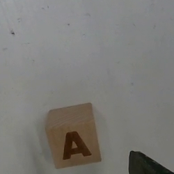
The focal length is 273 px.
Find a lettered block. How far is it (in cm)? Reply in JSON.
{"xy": [70, 135], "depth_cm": 15.2}
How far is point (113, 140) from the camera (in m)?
0.196
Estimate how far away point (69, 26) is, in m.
0.161
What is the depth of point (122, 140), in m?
0.195
